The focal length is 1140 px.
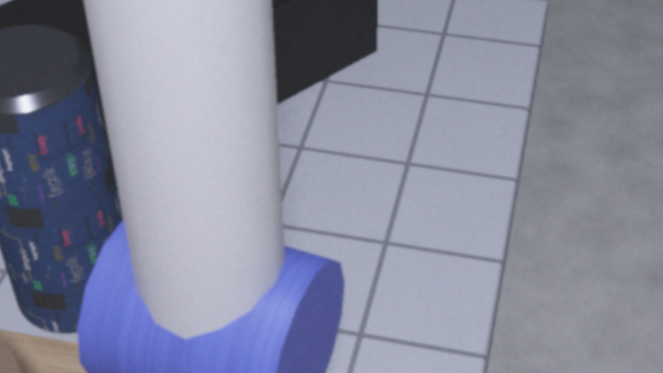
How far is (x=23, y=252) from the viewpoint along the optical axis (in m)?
0.466

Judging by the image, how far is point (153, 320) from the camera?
0.348 m

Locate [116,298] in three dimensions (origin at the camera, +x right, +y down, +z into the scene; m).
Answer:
(-0.066, 0.035, 0.352)

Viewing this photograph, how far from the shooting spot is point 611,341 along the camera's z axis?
4.128 ft

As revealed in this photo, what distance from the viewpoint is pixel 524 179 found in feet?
4.740

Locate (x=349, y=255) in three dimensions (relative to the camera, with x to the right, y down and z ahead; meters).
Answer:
(0.008, 0.032, 0.536)

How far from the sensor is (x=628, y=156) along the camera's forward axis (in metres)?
1.472

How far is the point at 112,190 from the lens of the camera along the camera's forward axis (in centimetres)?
47.3

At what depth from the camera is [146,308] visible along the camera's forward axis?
0.349 metres

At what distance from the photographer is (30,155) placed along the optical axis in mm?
428

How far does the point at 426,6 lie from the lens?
0.679 meters
